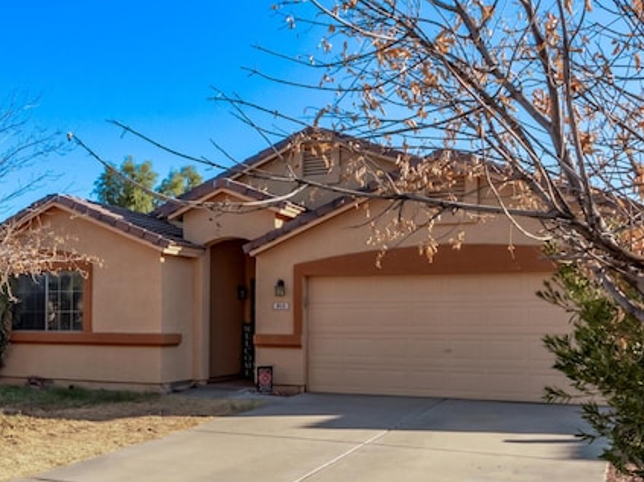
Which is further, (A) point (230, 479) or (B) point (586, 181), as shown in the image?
(A) point (230, 479)

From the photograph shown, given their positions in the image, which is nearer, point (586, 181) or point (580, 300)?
point (586, 181)

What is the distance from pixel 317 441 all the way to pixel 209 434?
4.97 feet

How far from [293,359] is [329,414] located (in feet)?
9.61

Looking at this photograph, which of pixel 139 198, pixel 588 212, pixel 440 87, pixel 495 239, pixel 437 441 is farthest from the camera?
pixel 139 198

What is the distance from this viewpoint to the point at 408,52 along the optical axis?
446 cm

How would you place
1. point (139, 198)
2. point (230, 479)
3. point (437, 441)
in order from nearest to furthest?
point (230, 479), point (437, 441), point (139, 198)

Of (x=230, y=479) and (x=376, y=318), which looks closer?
(x=230, y=479)

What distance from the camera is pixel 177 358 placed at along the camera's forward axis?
14.9m

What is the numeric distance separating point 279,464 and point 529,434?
360cm

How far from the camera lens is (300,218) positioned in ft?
46.8

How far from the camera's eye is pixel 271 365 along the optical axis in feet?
47.2

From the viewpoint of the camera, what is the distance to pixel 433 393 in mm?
13310

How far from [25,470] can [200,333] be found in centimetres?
782

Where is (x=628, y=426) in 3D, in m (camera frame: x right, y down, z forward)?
(2.32, 1.41, 5.80)

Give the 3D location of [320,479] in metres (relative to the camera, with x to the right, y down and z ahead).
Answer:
(-0.02, 2.31, 7.31)

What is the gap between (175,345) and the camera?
14.8 m

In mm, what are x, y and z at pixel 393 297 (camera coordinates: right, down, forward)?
(1290, 1020, 13804)

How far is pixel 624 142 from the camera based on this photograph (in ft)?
14.2

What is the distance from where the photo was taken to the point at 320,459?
8.18m

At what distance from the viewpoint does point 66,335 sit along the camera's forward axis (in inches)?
602

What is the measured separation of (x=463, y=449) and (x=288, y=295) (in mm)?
6245

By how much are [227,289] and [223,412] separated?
5.34 m
